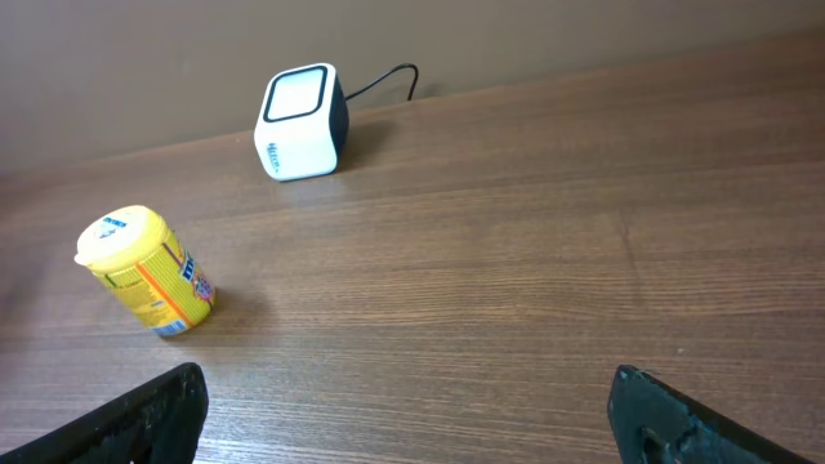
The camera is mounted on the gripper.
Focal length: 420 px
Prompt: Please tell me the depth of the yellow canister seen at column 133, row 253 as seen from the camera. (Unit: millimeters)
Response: 276 mm

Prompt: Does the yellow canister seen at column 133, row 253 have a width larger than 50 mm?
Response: yes

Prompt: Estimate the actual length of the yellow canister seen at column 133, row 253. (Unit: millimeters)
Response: 101 mm

